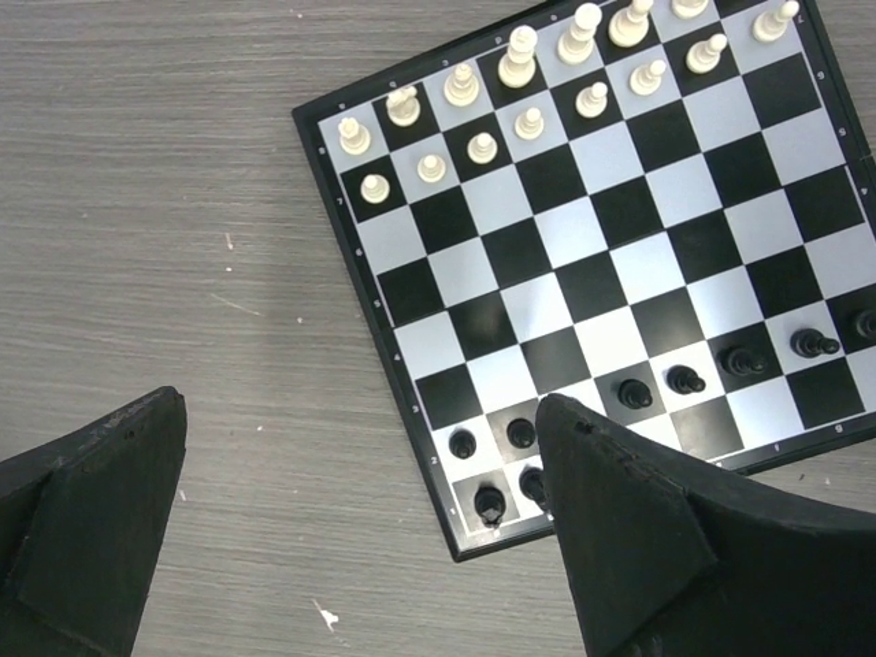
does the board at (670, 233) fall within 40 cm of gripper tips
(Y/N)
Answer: Y
